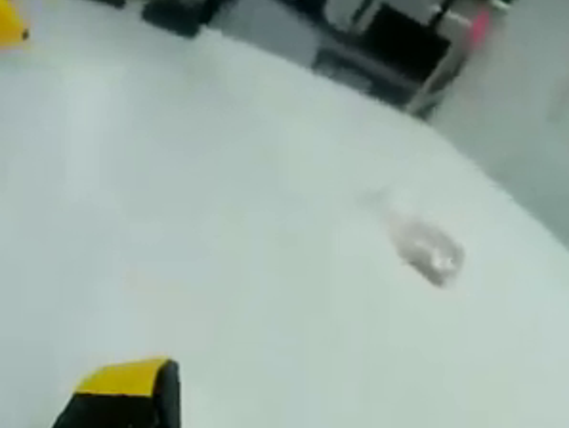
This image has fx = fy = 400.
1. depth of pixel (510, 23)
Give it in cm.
Depth: 237.8 cm.
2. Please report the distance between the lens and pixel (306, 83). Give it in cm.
75.8 cm, roughly.
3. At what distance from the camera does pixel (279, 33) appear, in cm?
Roughly 223.8 cm.
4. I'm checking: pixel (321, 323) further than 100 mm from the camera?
Yes
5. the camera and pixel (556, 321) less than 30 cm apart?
No
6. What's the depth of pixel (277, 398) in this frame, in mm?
Somewhere near 181 mm.
